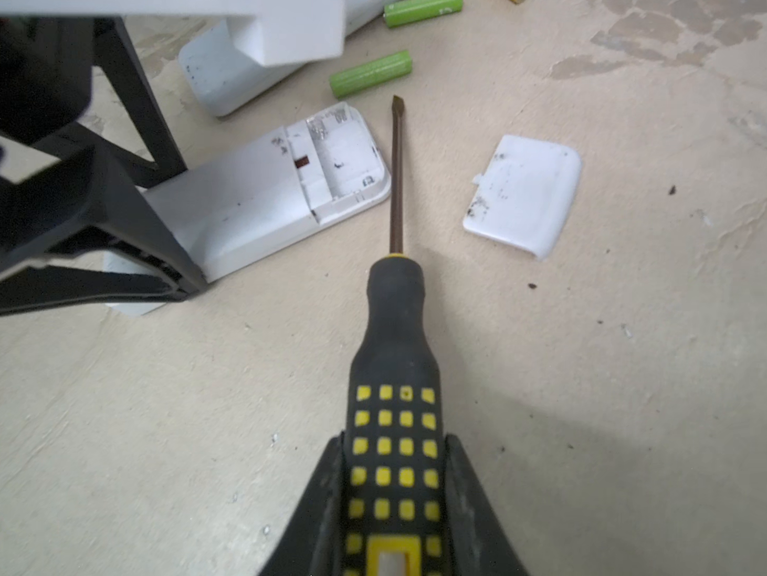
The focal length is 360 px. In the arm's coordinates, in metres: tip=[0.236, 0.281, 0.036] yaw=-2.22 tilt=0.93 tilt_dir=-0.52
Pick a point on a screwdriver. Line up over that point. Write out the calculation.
Screwdriver: pixel (395, 447)
Where the gripper would land: (387, 463)
Gap right in the picture ≈ 0.006 m
Gap up in the picture ≈ 0.004 m
Picture right, in the arm's axes = (cos(yaw), sin(yaw)) = (cos(-2.22), sin(-2.22)) = (-0.605, -0.797)
Picture up, in the arm's axes = (-sin(yaw), cos(yaw)) = (0.797, -0.605)
Move = gap right · picture right + gap up · picture up = 0.006 · (-0.605, -0.797) + 0.004 · (0.797, -0.605) = (0.000, -0.007) m
New position = tip + move = (0.236, 0.281) + (0.000, -0.007) = (0.236, 0.274) m
Distance to move = √(0.000² + (-0.007)²) = 0.007 m
Lined up already (within 0.02 m)? 0.007 < 0.02, so yes
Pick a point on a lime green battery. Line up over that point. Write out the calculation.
Lime green battery: pixel (440, 3)
Where the gripper would land: (387, 463)
Gap right in the picture ≈ 0.028 m
Gap up in the picture ≈ 0.207 m
Picture right, in the arm's axes = (cos(yaw), sin(yaw)) = (cos(-2.22), sin(-2.22)) = (-0.605, -0.797)
Picture up, in the arm's axes = (-sin(yaw), cos(yaw)) = (0.797, -0.605)
Move = gap right · picture right + gap up · picture up = 0.028 · (-0.605, -0.797) + 0.207 · (0.797, -0.605) = (0.148, -0.148) m
New position = tip + move = (0.236, 0.281) + (0.148, -0.148) = (0.384, 0.133) m
Distance to move = √(0.148² + (-0.148)²) = 0.209 m
Lined up already (within 0.02 m)? 0.209 ≥ 0.02, so no
